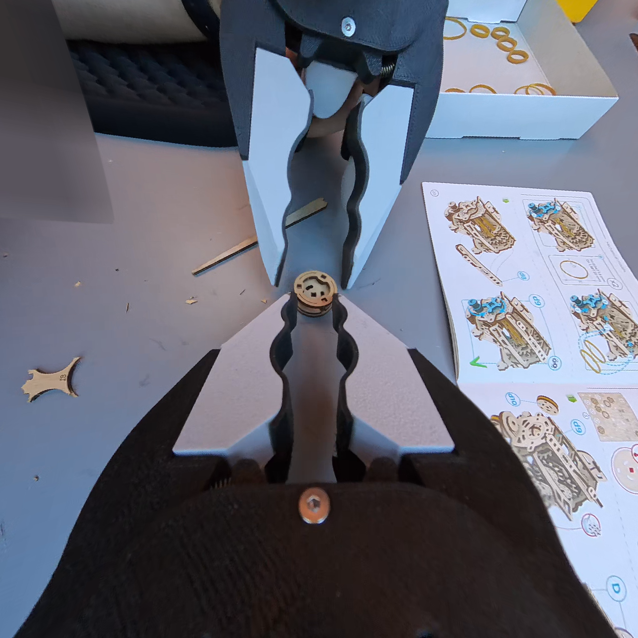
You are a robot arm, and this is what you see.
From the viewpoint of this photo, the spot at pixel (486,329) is 17 centimeters away.
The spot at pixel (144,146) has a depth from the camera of 20 centimeters.
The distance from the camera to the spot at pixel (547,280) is 18 centimeters.
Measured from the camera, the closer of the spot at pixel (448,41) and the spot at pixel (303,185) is the spot at pixel (303,185).
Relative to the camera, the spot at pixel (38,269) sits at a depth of 16 centimeters.
